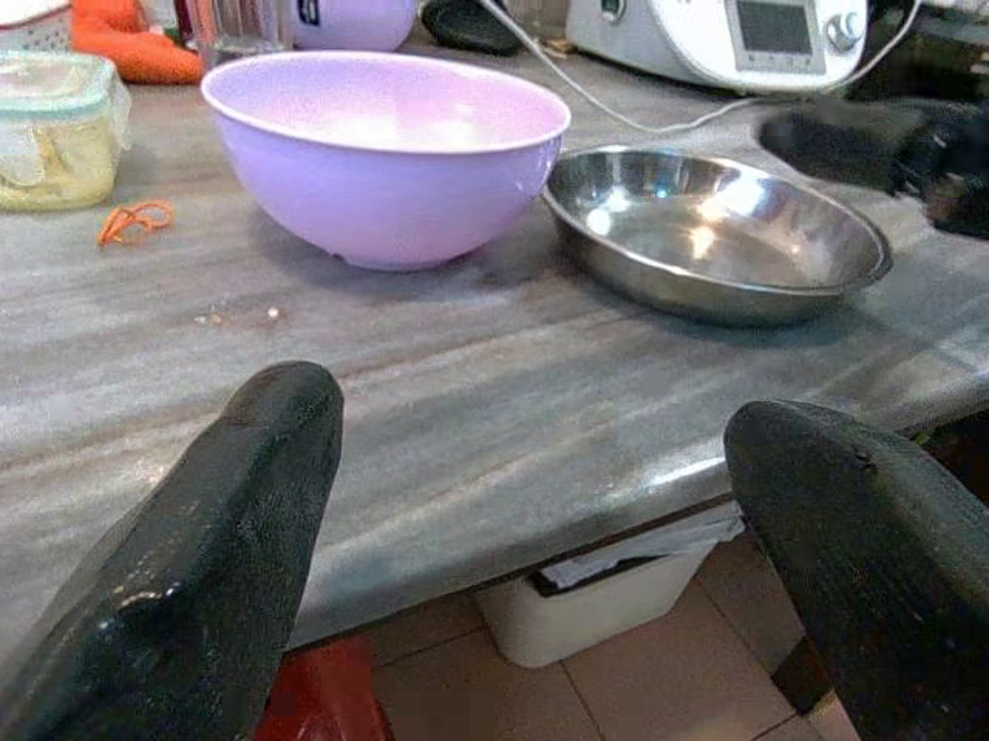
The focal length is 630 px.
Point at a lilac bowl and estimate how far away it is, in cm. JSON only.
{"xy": [396, 161], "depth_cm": 20.7}
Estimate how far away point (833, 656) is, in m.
0.075
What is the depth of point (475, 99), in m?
0.310
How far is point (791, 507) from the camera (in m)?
0.085
